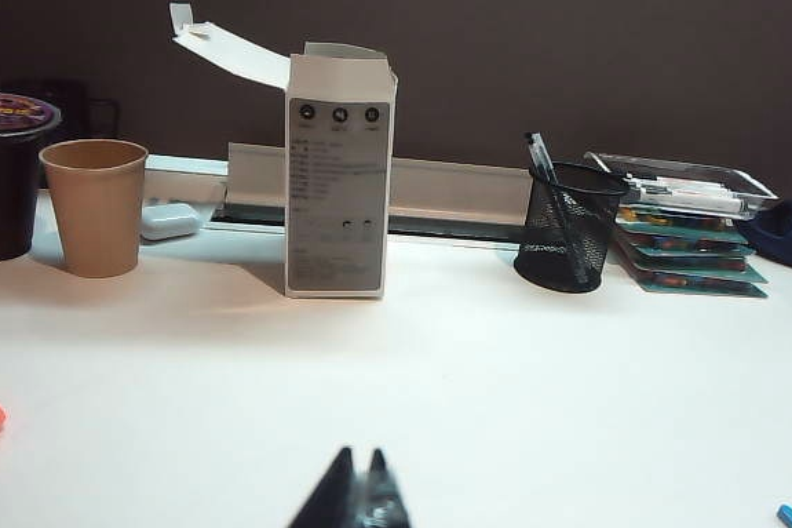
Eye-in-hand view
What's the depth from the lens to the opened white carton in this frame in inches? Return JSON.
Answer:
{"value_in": 18.3}
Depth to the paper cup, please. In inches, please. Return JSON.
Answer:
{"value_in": 18.4}
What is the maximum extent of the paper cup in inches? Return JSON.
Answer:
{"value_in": 4.3}
